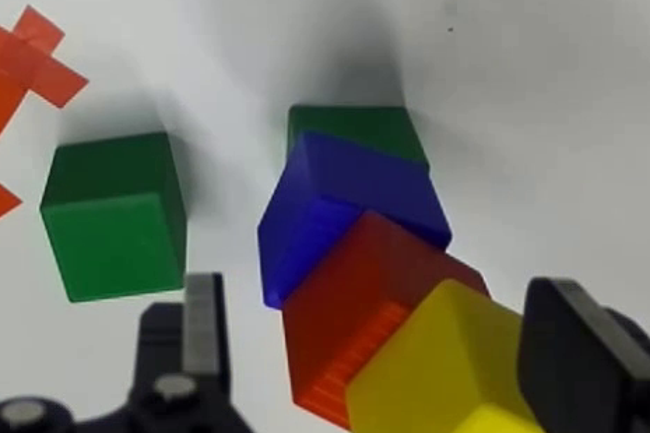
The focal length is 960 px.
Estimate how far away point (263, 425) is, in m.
0.50
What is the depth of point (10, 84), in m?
0.40
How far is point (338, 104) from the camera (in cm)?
40.0
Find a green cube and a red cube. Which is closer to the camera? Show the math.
Green cube: pixel (109, 208), depth ≈ 37.0 cm
Red cube: pixel (383, 267), depth ≈ 28.3 cm
Compare the depths: 28.3 < 37.0
Closer: red cube
